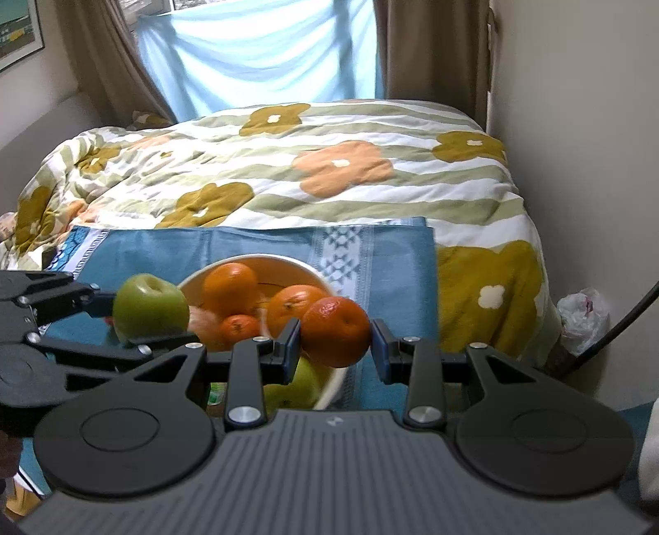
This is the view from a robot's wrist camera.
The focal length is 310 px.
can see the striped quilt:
yes
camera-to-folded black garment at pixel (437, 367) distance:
not visible
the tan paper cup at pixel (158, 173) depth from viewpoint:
can't see any tan paper cup
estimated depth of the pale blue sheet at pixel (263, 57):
1302 mm
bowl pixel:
(288, 262)
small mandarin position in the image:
(238, 327)
